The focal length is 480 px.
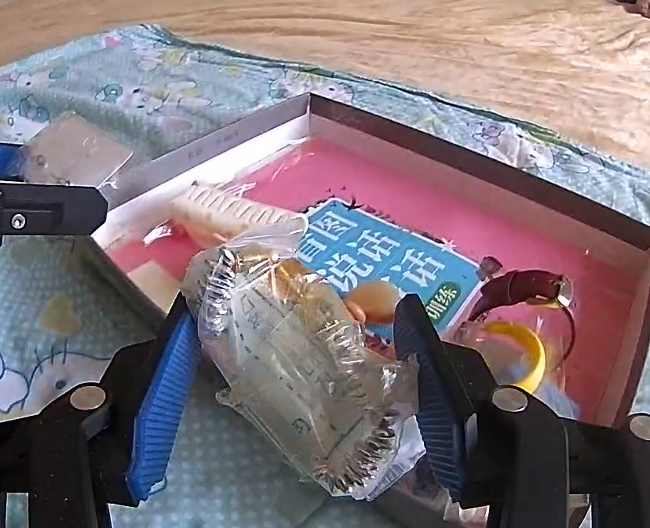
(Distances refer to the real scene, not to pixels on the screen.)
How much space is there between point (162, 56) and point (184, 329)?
56.1 centimetres

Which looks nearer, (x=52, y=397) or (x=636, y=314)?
(x=52, y=397)

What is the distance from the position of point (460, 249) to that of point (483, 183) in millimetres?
61

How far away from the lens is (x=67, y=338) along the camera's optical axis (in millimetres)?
241

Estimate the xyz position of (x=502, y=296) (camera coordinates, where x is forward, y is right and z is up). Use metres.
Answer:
(0.188, 0.072, -0.015)

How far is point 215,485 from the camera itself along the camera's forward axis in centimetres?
19.4

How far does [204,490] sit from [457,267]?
0.613 feet

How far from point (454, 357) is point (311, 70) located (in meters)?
0.486

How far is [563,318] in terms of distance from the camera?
176 mm

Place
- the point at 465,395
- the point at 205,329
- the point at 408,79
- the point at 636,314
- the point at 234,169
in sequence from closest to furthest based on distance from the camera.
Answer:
the point at 465,395
the point at 205,329
the point at 636,314
the point at 234,169
the point at 408,79

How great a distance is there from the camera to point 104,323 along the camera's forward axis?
0.818 feet

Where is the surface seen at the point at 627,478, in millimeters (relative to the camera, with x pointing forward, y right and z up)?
(58, 46, -35)

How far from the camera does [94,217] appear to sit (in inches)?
6.50

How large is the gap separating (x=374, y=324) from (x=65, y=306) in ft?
0.582

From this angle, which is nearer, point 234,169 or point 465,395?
point 465,395

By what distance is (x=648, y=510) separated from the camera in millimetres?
50

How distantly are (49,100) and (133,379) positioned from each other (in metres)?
0.483

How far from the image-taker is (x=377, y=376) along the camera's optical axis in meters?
0.109

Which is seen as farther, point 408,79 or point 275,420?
point 408,79

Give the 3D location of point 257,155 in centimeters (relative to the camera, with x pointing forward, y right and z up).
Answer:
(36.9, -5.3, 8.4)

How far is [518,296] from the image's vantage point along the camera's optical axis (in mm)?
182

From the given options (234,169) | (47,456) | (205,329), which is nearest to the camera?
(47,456)

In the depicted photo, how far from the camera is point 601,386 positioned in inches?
8.61
